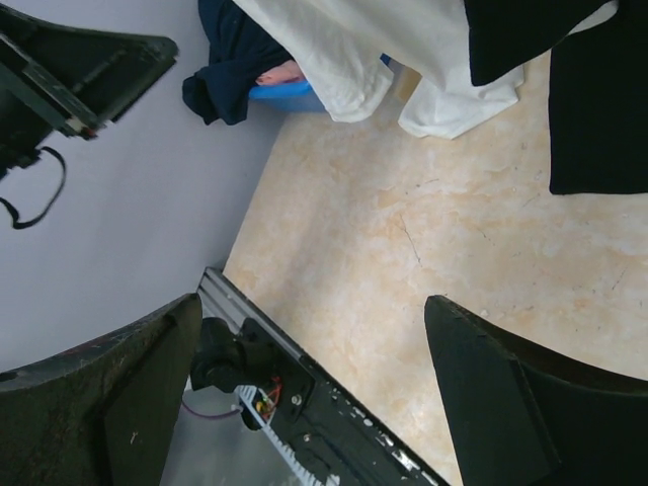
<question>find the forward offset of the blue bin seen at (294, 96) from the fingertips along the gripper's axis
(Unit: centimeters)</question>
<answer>41.9</answer>
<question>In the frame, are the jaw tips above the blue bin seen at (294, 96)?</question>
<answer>no</answer>
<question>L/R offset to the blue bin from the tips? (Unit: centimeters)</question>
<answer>left 3.5</answer>
